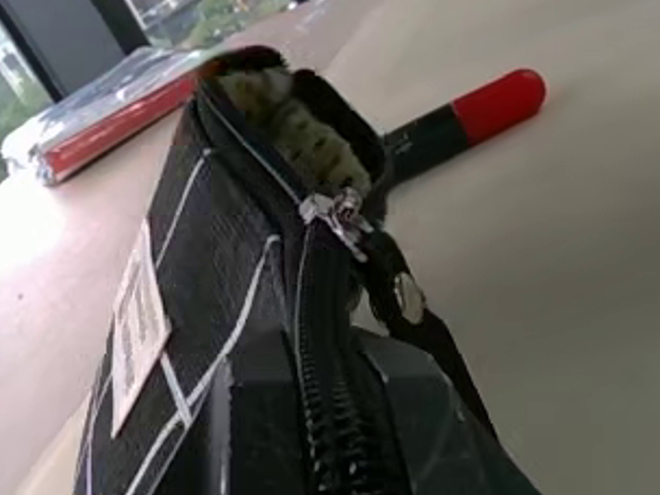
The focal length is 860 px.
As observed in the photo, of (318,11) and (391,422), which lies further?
(318,11)

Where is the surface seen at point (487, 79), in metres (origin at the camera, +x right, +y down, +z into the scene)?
(0.063, -0.068, 0.367)

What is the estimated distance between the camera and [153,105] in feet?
2.116

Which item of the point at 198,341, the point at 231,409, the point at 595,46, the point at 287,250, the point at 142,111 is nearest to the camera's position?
the point at 231,409

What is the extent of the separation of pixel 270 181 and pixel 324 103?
0.133 ft

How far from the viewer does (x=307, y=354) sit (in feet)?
0.266

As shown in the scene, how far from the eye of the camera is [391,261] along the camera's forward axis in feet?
0.382

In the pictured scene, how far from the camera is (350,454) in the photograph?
68mm

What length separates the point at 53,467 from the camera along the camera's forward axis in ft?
0.863

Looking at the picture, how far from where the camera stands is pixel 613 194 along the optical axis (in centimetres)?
24.7

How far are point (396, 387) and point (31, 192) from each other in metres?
0.626

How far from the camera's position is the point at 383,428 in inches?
2.82

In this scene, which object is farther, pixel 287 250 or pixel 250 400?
pixel 287 250

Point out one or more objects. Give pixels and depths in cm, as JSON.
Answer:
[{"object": "red marker", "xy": [463, 120], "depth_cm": 31.6}]

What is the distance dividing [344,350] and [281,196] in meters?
0.047

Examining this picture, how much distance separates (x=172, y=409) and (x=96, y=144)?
0.533 metres

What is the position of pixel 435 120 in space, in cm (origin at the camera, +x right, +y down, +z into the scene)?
(3.7, -4.5, 31.9)

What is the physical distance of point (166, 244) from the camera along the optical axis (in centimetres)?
15.6
